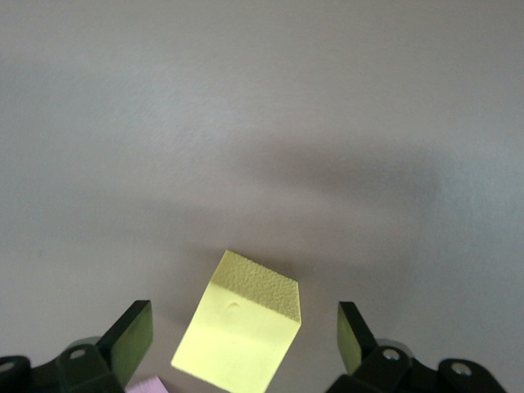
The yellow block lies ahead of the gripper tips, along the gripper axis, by 2.2 centimeters.
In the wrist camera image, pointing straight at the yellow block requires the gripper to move down.
